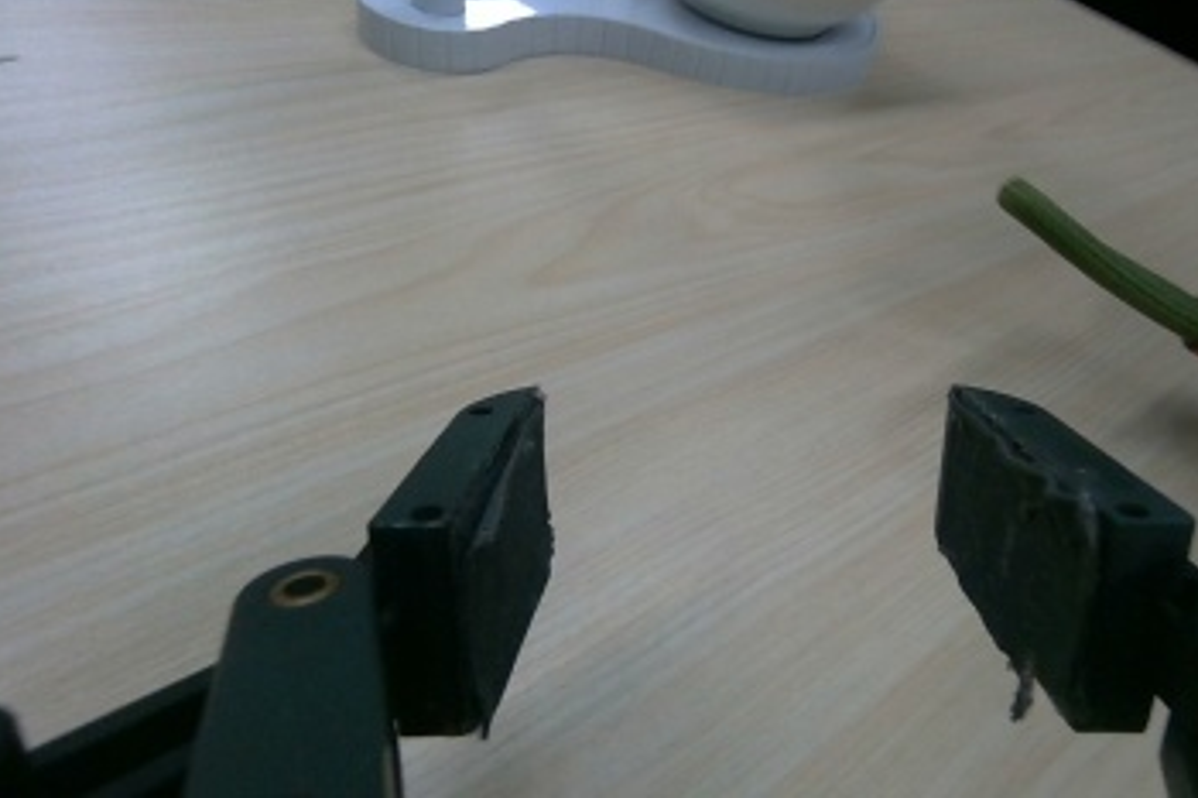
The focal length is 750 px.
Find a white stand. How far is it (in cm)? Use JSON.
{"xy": [614, 18], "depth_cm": 30.0}
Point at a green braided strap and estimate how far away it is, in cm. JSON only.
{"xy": [1155, 296], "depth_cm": 18.7}
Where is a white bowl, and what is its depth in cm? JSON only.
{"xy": [782, 11], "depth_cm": 30.3}
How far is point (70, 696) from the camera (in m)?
0.114
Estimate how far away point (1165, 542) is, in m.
0.067
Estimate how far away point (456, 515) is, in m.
0.070
